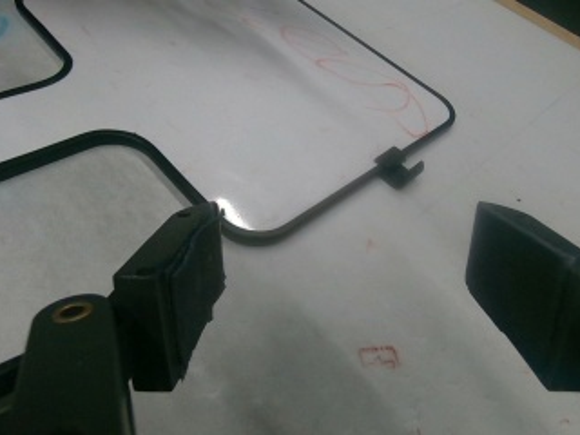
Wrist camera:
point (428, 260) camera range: 15.9 cm
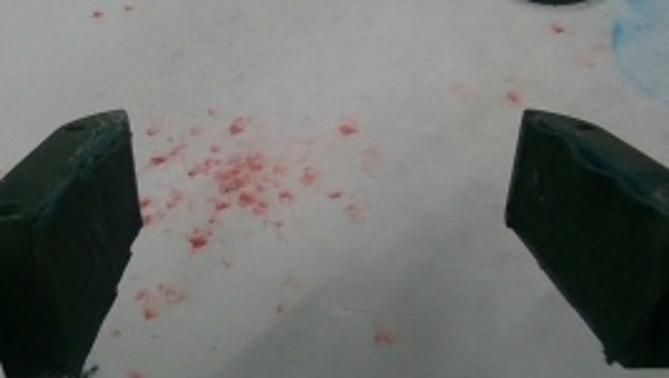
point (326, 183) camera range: 14.4 cm
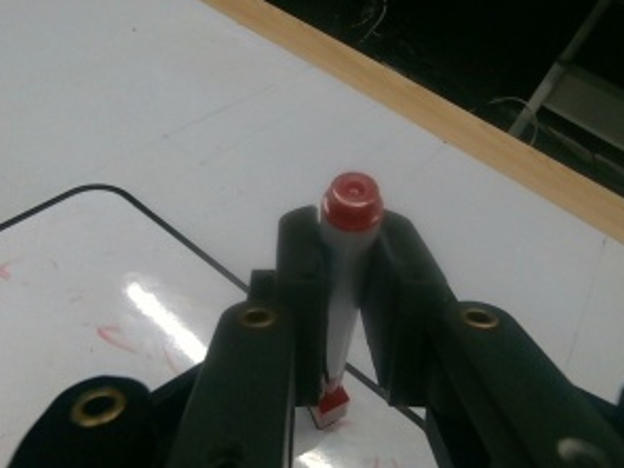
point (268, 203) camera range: 24.7 cm
